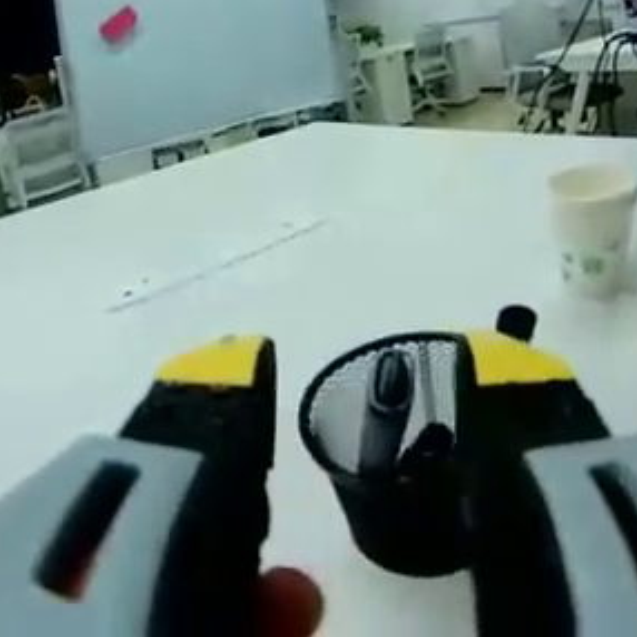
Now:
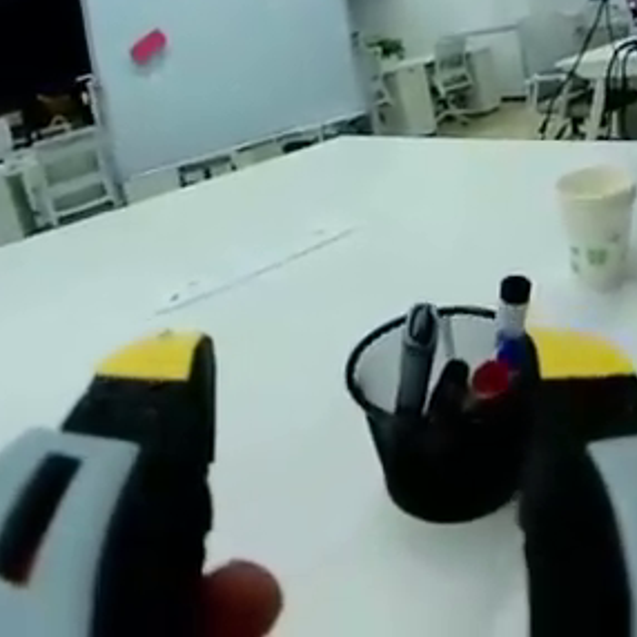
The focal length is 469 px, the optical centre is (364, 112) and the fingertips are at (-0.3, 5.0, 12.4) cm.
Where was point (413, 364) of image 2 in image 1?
[380, 431]
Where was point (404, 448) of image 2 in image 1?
[370, 509]
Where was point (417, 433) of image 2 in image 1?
[385, 493]
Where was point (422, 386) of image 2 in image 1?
[392, 450]
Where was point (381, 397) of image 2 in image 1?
[342, 453]
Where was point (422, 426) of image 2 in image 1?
[391, 486]
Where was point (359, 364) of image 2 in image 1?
[318, 399]
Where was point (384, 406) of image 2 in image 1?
[345, 465]
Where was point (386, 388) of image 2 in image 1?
[348, 443]
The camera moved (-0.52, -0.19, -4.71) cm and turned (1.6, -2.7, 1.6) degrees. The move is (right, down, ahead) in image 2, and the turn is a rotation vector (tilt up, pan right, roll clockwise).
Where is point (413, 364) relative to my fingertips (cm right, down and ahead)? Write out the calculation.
Match in image 1: (380, 431)
Lens distortion: too large to triangulate
Depth ≈ 15.1 cm
Right of the camera ≈ 1.7 cm
Down from the camera ≈ 9.1 cm
Offset = (right, down, depth) − fingertips = (1.7, 9.1, 15.1) − (-0.3, 5.0, 12.4) = (2.0, 4.1, 2.7) cm
Would the fingertips close on that exact spot? no
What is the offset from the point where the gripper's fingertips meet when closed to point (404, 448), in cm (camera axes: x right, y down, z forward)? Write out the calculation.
Match in image 1: (370, 509)
Lens distortion: too large to triangulate
Depth ≈ 16.5 cm
Right of the camera ≈ 1.7 cm
Down from the camera ≈ 14.6 cm
Offset = (right, down, depth) − fingertips = (1.7, 14.6, 16.5) − (-0.3, 5.0, 12.4) = (2.0, 9.6, 4.1) cm
Would the fingertips close on that exact spot? no
